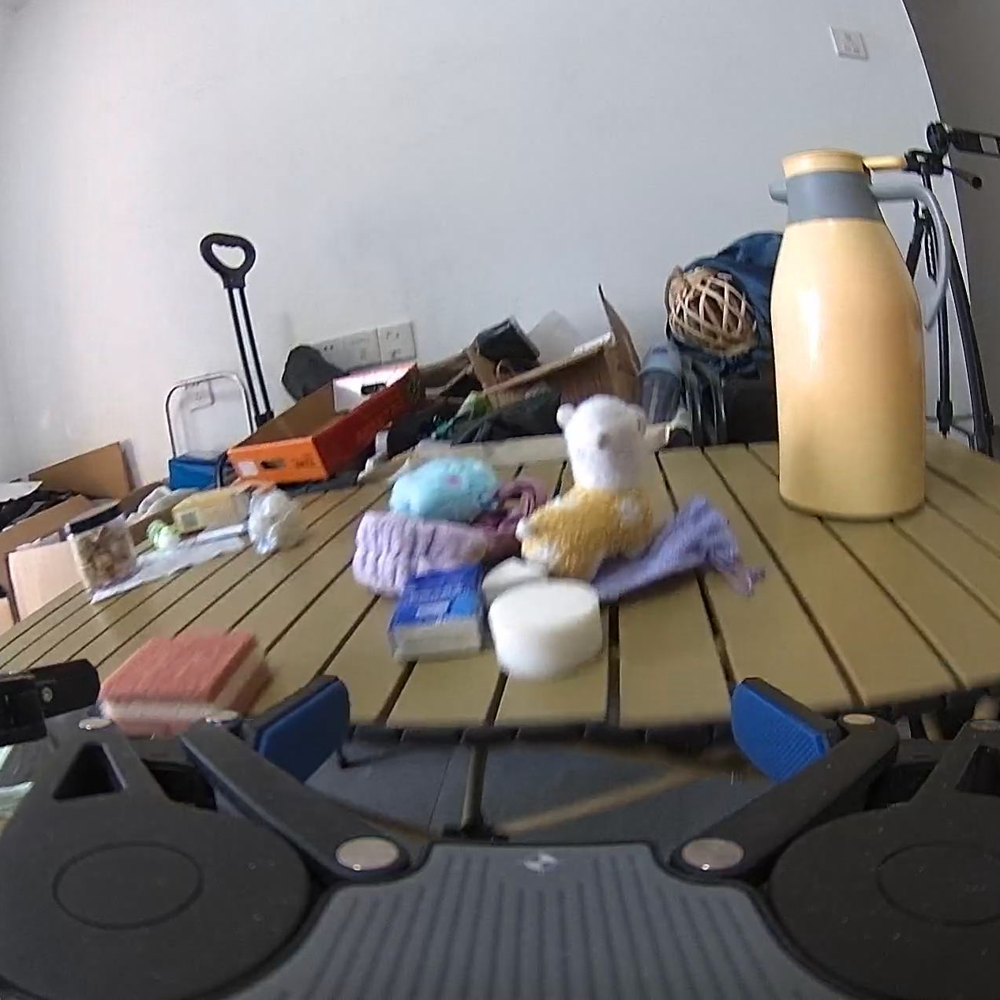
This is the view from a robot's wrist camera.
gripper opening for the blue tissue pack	57 millimeters.
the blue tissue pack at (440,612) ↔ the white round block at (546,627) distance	75 millimeters.
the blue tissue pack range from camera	344 millimeters.
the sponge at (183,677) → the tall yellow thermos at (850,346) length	524 millimeters.
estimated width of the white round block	61 millimeters.
